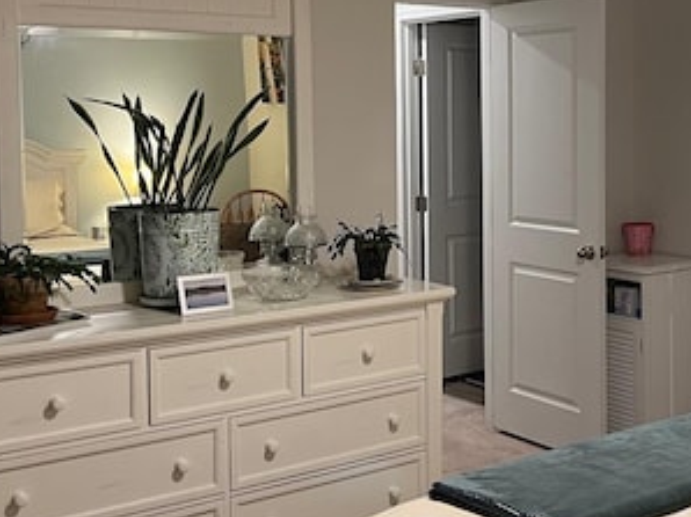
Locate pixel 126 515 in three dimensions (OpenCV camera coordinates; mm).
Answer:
(-598, 709, 3322)

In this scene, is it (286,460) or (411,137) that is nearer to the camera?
(286,460)

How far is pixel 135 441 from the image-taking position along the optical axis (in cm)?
331

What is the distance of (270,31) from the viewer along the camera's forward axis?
390cm

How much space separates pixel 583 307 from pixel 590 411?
0.42m

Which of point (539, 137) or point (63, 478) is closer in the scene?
point (63, 478)

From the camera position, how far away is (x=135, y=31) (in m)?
3.66

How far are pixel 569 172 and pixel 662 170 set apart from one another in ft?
1.45

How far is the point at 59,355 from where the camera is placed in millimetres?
3159

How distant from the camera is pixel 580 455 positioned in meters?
2.34

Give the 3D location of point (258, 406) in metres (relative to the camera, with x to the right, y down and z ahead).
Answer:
(-0.25, 0.44, 3.50)

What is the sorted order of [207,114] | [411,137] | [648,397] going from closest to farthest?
[207,114]
[648,397]
[411,137]

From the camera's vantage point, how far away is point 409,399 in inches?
150

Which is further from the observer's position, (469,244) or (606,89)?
(469,244)

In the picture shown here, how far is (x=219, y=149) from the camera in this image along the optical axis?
3.84 meters

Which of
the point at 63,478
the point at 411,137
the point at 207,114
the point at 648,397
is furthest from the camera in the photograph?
the point at 411,137

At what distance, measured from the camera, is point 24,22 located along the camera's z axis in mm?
3455

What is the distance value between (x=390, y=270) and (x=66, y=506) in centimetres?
150

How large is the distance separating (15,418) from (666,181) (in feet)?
9.21

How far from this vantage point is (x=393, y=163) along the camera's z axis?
4.24m

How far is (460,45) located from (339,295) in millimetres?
2517

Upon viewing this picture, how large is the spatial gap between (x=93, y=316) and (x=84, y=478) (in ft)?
1.64

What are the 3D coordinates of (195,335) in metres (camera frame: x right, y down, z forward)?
(-0.42, 0.21, 3.36)
